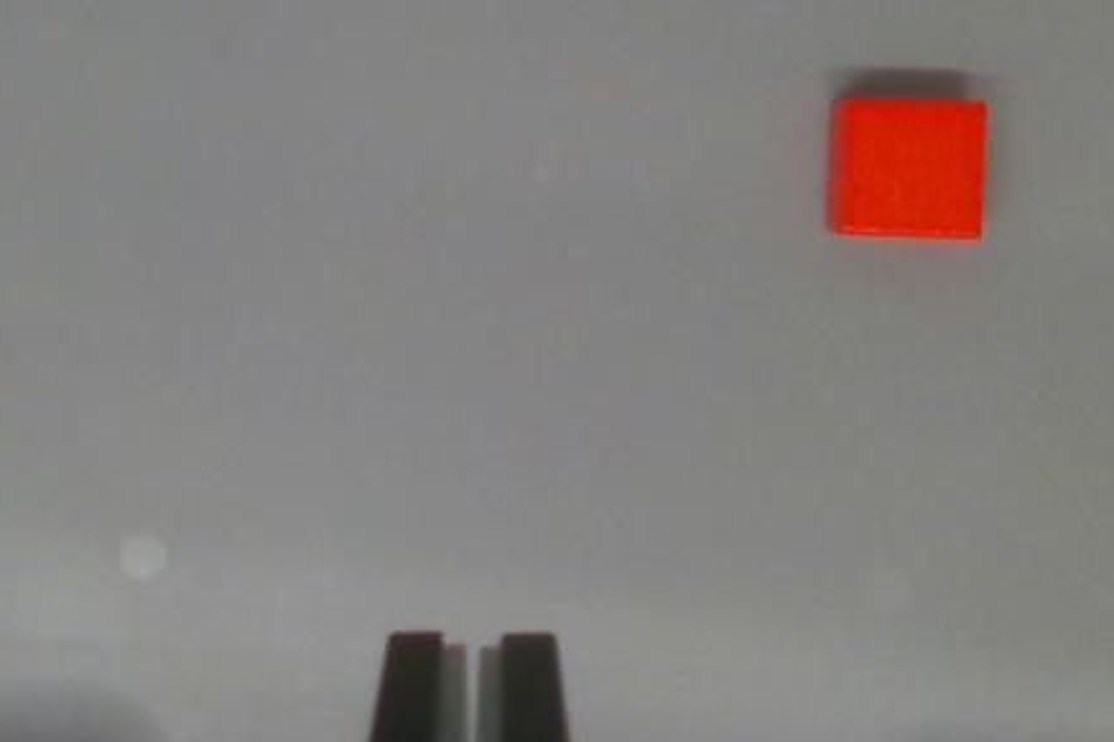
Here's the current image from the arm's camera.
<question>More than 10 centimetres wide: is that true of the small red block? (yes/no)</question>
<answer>no</answer>
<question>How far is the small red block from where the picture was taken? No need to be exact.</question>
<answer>approx. 49 centimetres</answer>
